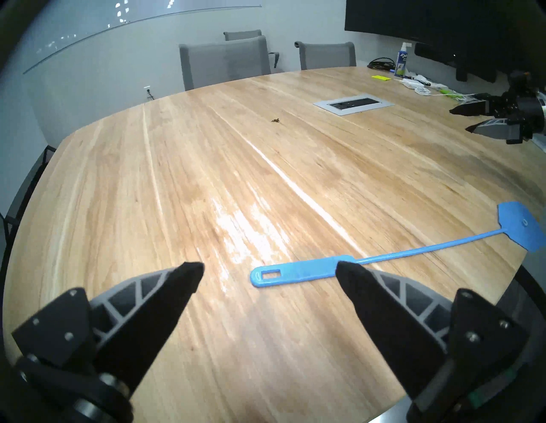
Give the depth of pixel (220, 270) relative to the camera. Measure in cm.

22.4

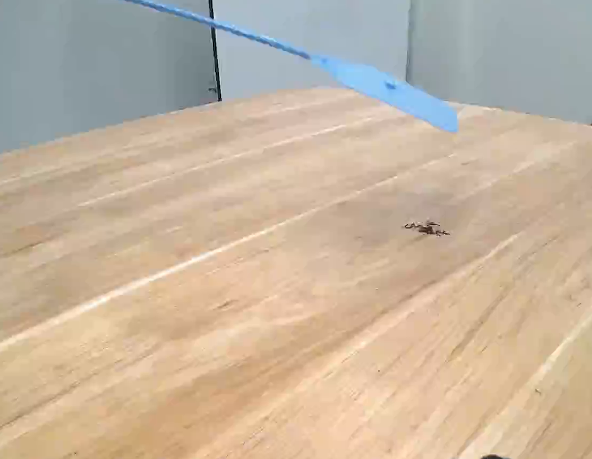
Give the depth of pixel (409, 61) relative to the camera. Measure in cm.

304.7

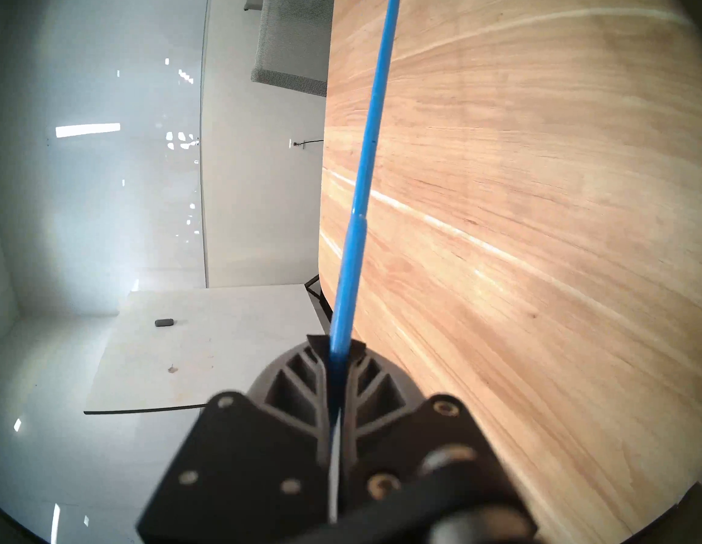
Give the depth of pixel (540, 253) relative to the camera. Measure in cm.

22.1

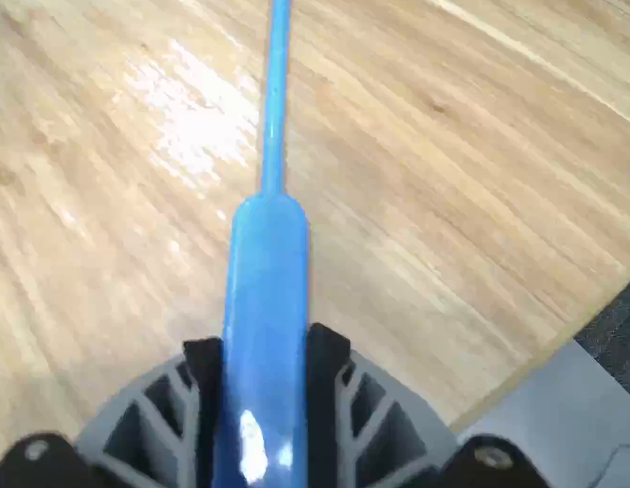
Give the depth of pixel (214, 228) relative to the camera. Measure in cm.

13.6

